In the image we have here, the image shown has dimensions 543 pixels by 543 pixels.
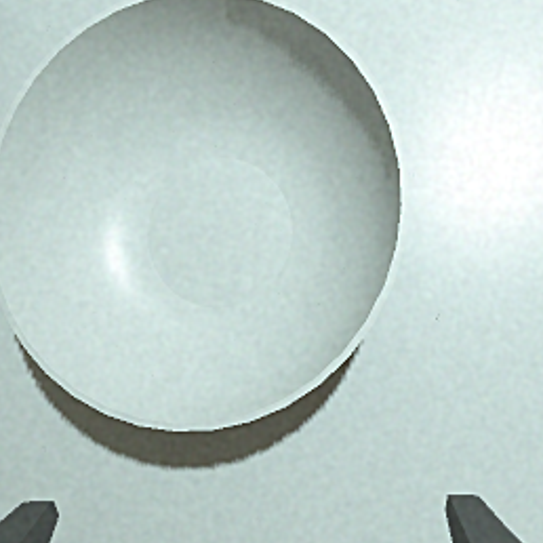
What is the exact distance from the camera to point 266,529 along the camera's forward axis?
243 mm

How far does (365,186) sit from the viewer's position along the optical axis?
0.230 metres

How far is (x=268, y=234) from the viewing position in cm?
25.9

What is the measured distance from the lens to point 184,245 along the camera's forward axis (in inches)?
10.55

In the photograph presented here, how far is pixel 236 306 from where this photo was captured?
0.258 metres

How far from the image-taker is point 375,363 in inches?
9.58

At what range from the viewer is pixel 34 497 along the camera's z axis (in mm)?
271
